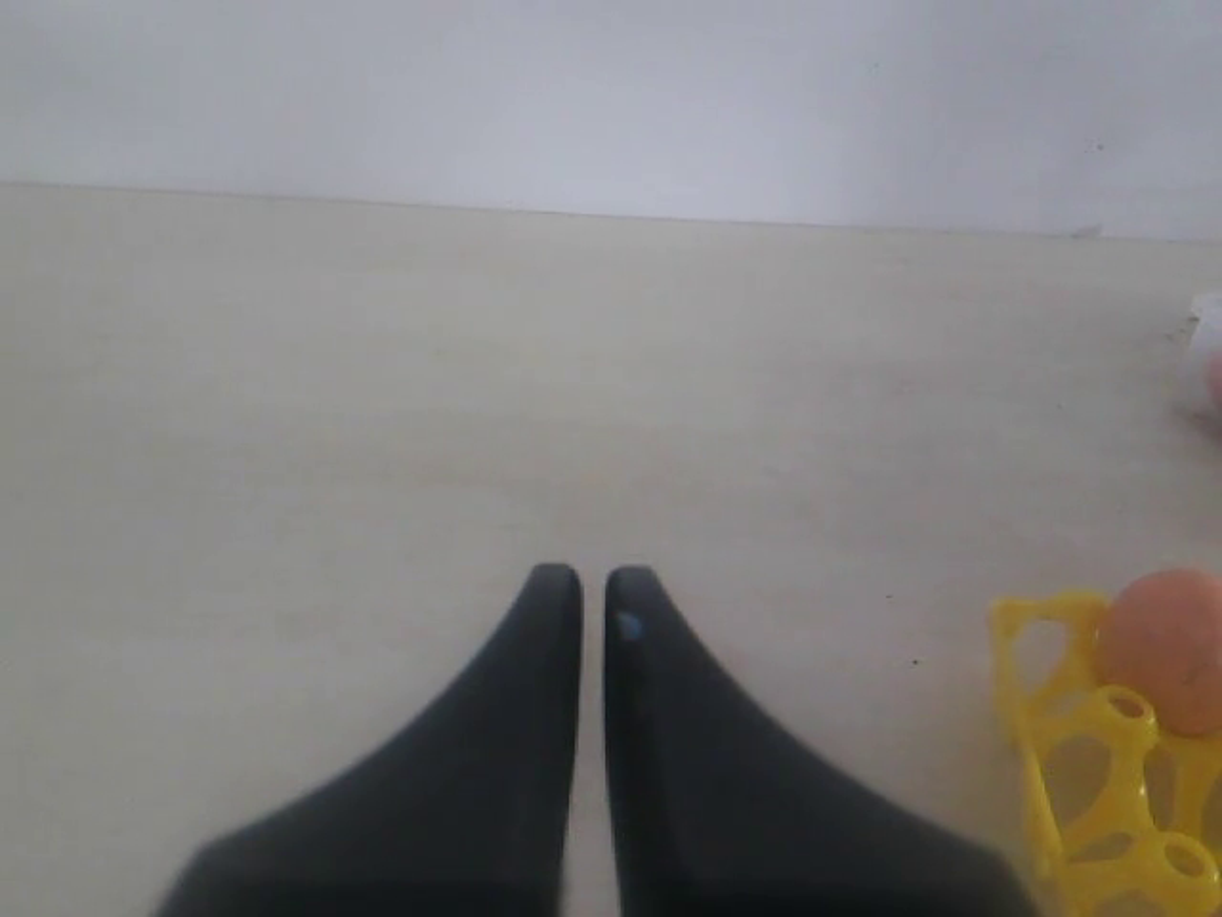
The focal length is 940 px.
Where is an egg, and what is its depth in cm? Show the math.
Location: (1159, 629)
Opposite edges: (1158, 572), (1158, 717)
Size in pixels = 717 - 572 = 145 px
True size ≈ 4.4 cm
Depth = focal length × true size / size in pixels = 940 × 4.4 / 145 = 28.5 cm
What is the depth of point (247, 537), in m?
0.388
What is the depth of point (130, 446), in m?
0.434
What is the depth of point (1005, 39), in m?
0.595
